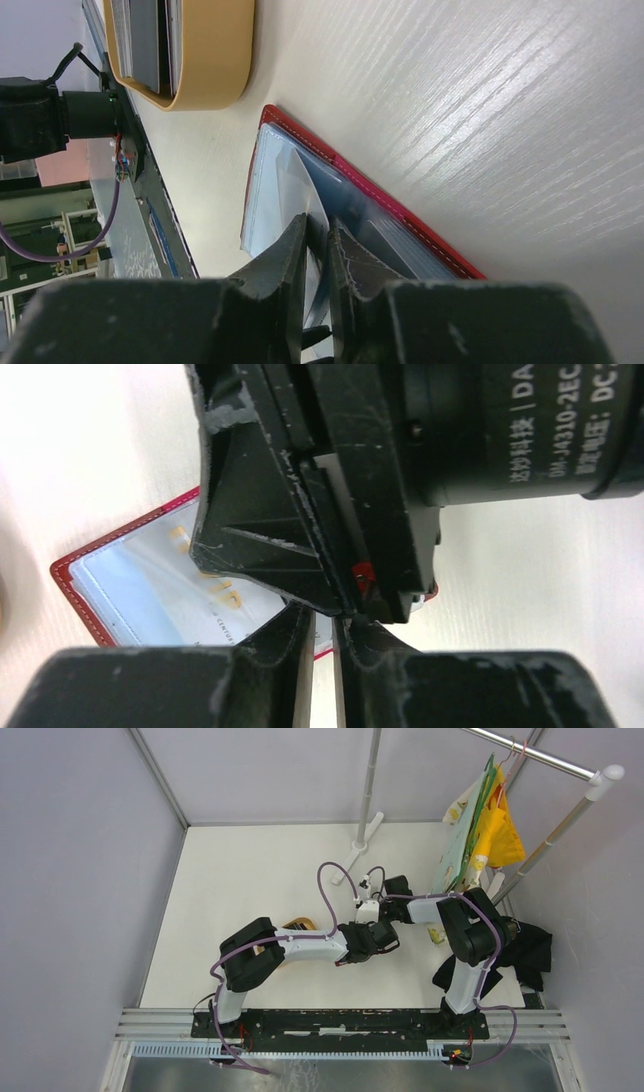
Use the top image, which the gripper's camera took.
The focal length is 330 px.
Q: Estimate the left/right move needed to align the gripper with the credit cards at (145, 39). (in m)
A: left by 0.111 meters
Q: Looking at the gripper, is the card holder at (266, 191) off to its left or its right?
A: left
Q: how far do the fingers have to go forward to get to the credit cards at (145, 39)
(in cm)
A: 12.3 centimeters
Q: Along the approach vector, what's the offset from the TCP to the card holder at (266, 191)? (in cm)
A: 3.2 centimeters
